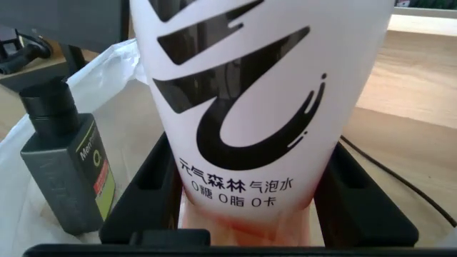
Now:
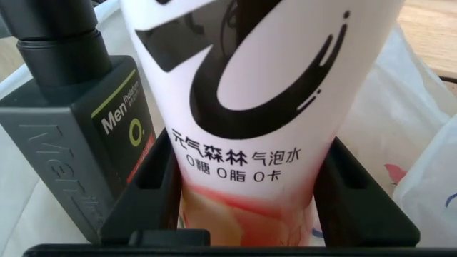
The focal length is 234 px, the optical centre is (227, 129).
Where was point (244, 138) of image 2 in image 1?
moved
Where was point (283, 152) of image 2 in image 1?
moved
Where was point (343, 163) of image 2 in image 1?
on the gripper
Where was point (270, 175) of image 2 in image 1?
moved
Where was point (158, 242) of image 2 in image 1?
on the gripper
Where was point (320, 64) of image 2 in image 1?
on the gripper
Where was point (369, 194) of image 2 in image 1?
on the gripper
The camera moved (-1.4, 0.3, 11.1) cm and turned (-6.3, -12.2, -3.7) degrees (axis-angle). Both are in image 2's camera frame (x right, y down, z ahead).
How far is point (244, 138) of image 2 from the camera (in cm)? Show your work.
Same point in image 1: it moved, so can't triangulate
Estimated depth: about 6.4 cm
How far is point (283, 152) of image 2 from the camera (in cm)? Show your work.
Same point in image 1: it moved, so can't triangulate
Estimated depth: about 6.8 cm
